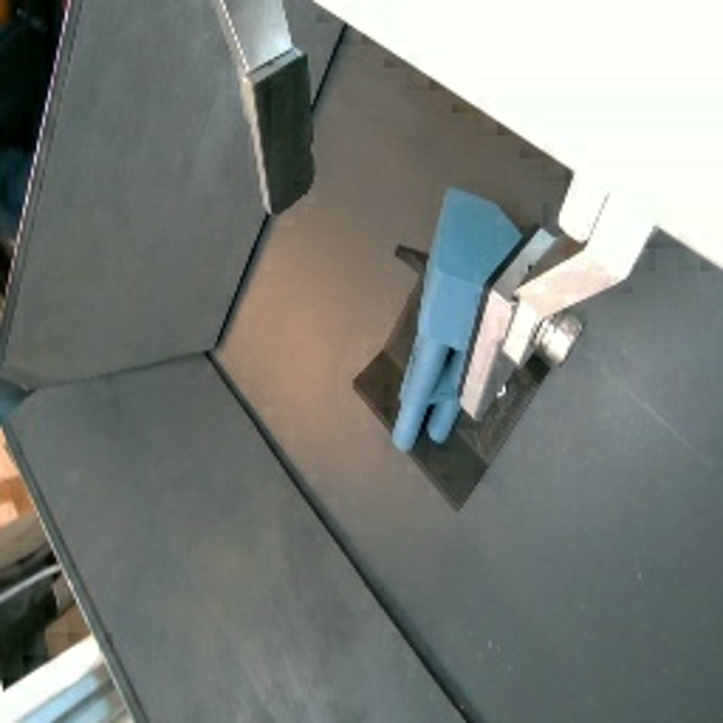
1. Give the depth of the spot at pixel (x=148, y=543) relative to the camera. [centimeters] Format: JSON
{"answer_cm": 43.8}
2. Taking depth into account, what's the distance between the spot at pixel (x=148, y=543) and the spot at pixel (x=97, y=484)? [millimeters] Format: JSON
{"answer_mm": 79}
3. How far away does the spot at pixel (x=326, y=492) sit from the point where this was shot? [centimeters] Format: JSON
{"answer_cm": 45.4}
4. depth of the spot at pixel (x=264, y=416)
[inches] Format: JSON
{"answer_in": 19.3}
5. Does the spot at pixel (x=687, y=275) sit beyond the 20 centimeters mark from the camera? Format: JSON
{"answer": true}
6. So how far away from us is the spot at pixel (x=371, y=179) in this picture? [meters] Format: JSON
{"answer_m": 0.408}
